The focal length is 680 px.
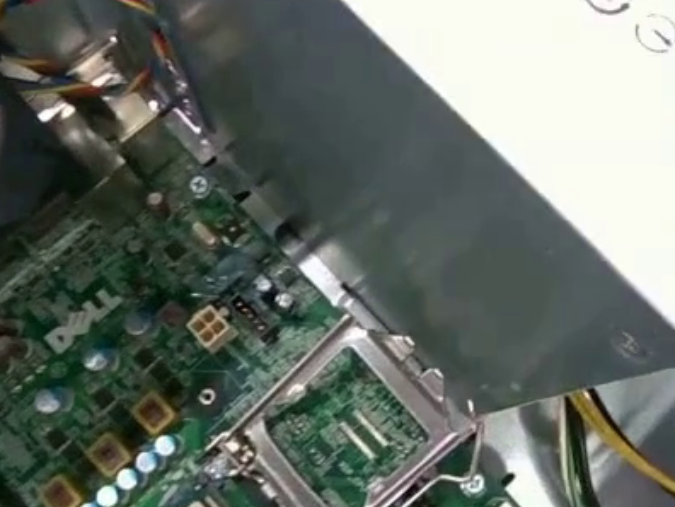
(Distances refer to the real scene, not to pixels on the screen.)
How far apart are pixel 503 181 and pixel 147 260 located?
16.4 cm

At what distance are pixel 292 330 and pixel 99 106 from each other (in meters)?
0.089

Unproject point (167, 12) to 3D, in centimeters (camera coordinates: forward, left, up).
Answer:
(16.8, 4.1, 5.7)

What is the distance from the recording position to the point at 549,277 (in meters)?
0.095

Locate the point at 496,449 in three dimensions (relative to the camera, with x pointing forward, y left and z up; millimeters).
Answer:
(217, -53, -65)

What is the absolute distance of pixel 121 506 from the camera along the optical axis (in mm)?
204

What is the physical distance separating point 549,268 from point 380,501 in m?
0.120

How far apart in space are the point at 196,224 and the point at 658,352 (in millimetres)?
171

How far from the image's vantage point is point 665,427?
21.9 centimetres

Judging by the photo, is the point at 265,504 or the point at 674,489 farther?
the point at 265,504

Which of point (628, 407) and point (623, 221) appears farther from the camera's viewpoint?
point (628, 407)

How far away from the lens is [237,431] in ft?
0.669

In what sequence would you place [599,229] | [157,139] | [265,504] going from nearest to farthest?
[599,229], [265,504], [157,139]

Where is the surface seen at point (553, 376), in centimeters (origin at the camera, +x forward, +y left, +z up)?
(12.3, -4.0, -2.3)

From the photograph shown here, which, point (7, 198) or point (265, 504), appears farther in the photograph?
point (265, 504)

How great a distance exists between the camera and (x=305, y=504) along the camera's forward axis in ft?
0.645

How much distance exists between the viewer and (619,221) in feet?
0.264

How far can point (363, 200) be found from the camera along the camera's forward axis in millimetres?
145

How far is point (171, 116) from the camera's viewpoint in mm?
250

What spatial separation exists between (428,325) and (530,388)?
0.041m

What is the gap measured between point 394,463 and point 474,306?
94 mm

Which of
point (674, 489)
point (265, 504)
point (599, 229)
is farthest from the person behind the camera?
point (265, 504)

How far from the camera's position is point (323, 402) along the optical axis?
213 millimetres
